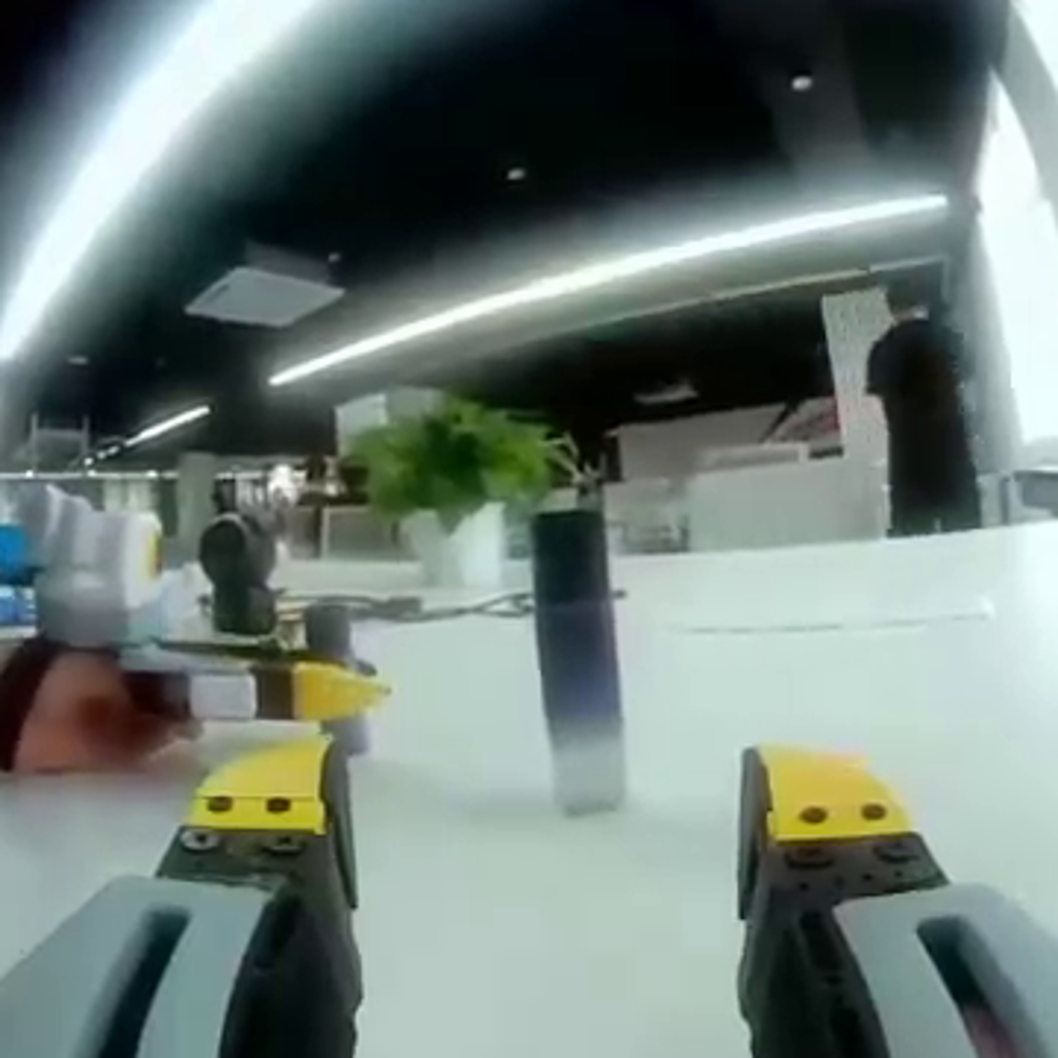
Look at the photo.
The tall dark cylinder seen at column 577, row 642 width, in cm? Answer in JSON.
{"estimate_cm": 2.8}

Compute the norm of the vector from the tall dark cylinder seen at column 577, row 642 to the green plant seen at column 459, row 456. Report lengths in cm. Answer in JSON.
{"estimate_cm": 74.4}

